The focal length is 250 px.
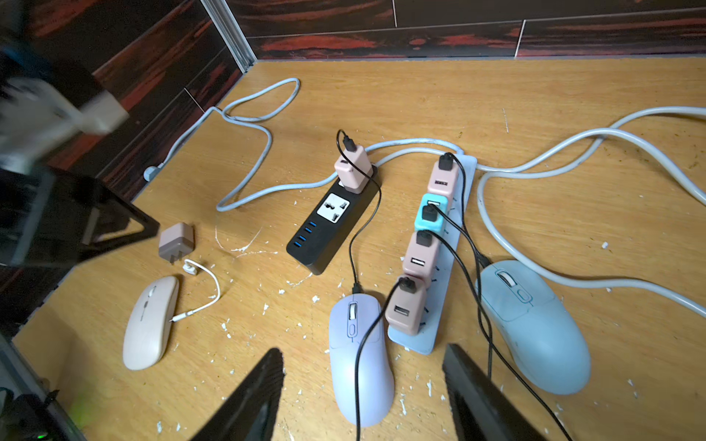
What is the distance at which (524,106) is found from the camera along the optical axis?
374 millimetres

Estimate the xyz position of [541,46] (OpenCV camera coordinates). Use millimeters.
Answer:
(319, -279, 428)

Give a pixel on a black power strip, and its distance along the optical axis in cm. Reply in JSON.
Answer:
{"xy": [309, 259], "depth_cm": 29.8}

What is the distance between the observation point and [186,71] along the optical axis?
1.974 ft

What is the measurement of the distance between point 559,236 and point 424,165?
0.179 m

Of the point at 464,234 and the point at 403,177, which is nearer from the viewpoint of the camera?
the point at 464,234

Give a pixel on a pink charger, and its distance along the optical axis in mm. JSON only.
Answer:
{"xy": [177, 241], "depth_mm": 373}

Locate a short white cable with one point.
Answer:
(218, 286)

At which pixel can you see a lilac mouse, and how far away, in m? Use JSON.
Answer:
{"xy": [361, 381], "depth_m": 0.221}

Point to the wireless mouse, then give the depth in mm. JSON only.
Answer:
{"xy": [150, 322], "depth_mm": 318}

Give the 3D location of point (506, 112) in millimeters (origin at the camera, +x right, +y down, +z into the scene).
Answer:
(228, -152, 377)

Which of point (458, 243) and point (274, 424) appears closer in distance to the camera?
point (274, 424)

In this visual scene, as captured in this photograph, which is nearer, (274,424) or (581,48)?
(274,424)

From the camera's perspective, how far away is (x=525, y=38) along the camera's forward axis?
428 millimetres

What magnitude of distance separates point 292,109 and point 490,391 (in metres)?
0.550

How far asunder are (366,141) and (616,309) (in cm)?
35.7

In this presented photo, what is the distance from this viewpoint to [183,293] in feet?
1.170

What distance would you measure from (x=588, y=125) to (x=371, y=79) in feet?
1.182

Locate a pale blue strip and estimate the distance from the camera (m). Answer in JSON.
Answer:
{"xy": [416, 342], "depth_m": 0.232}

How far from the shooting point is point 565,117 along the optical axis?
0.347 meters

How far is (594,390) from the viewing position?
0.680 ft

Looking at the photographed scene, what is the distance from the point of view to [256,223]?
1.273ft

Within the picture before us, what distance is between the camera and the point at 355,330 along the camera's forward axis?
0.243 m
